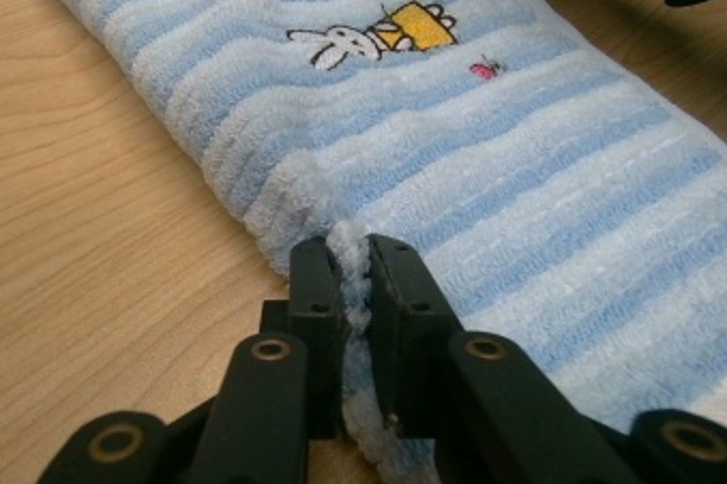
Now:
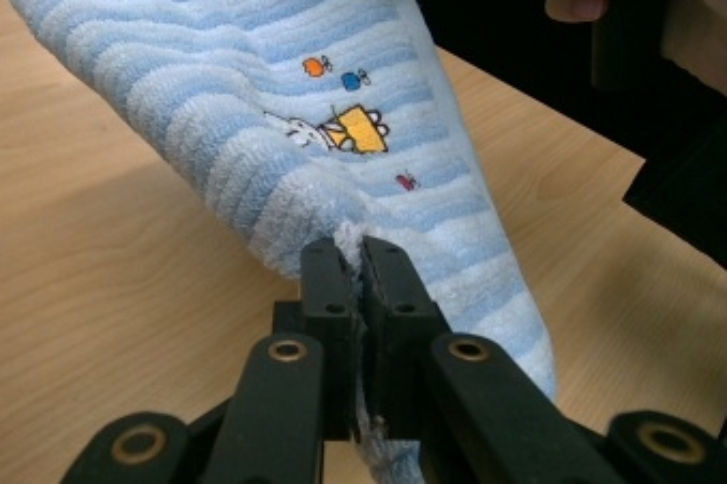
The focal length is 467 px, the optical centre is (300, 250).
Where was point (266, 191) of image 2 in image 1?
moved
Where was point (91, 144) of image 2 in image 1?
out of view
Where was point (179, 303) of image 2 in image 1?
[137, 139]
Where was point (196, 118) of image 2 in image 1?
moved
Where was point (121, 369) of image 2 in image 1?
[36, 235]
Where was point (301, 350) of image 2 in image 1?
on the gripper
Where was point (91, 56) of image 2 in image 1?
moved
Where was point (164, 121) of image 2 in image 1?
moved
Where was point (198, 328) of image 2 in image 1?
[165, 177]
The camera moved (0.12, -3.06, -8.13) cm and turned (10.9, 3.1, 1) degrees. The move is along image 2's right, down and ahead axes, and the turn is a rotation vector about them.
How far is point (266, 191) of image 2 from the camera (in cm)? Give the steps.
In image 1: it moved, so can't triangulate
Depth ~ 12.4 cm
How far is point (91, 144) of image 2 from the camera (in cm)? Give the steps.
In image 1: out of view, so can't triangulate
Depth ~ 28.5 cm
